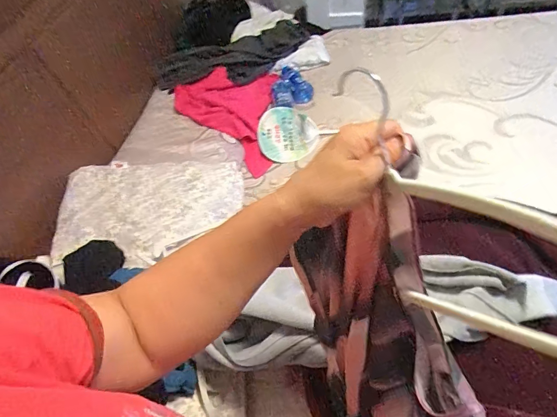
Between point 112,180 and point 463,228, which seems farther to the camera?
point 112,180

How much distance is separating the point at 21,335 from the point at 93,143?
3.516 ft

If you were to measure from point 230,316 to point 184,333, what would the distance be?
4.3cm

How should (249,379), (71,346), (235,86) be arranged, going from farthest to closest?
(235,86), (249,379), (71,346)

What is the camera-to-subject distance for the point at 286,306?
26.01 inches

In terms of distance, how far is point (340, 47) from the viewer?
1.55m

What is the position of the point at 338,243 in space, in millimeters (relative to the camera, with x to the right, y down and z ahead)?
(58, 34, 359)

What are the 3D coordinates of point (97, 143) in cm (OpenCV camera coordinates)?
(-57.8, -20.6, 117.8)

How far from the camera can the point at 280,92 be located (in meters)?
1.35

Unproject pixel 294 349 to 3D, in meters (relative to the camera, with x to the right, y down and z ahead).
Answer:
(0.029, 0.255, 0.670)

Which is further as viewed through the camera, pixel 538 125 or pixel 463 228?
pixel 538 125

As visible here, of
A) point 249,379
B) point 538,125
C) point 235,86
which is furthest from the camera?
point 235,86

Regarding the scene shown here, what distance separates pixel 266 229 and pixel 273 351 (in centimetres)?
44.1

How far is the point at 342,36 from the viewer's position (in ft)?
5.14

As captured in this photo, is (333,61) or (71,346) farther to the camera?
(333,61)

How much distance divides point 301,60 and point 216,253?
1.36 meters

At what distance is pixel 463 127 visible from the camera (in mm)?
1177

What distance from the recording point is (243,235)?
0.31m

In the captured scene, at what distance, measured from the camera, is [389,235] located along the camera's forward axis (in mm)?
328

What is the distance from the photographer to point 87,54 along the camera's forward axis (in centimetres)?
88.4

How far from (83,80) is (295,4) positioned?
1477 millimetres

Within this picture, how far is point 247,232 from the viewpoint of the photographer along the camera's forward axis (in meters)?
0.31

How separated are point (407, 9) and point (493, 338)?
195.2 cm
